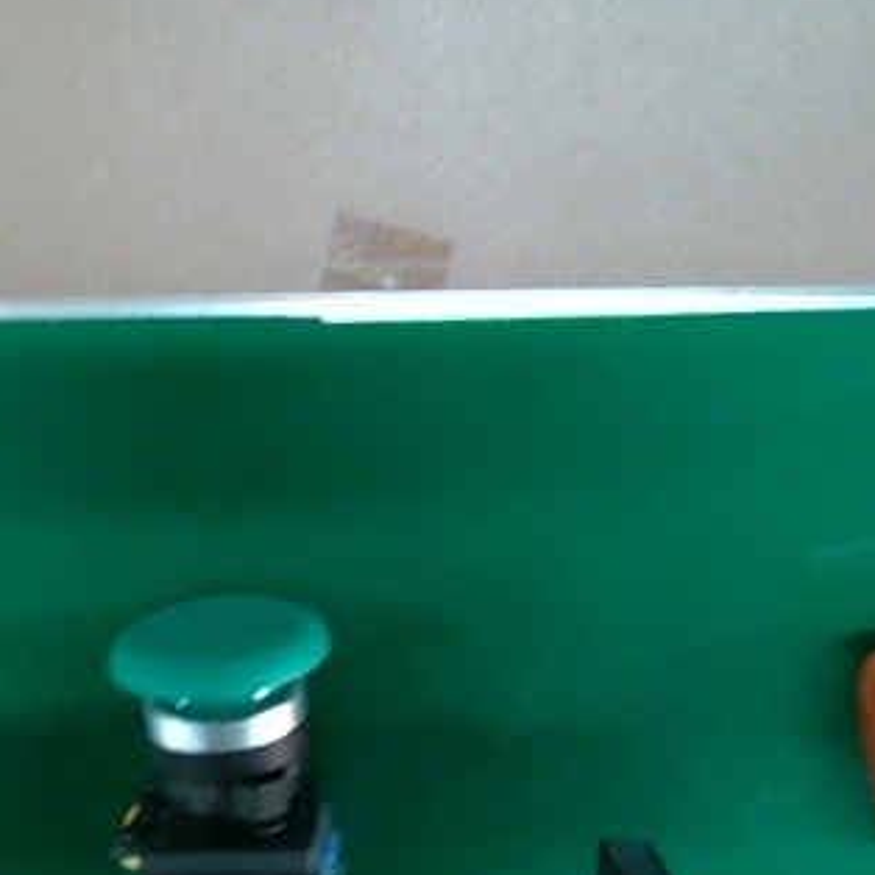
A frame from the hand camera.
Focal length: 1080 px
The length of the green-capped button at (x=207, y=656) is what? Answer in inches.
Answer:
1.5 inches.
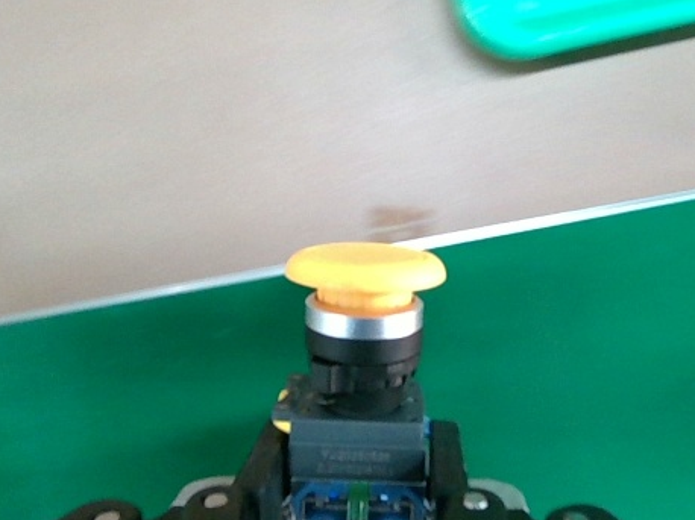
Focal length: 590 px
The length of the yellow cap at (x=363, y=278) is what? Answer in inches.
Answer:
1.5 inches.
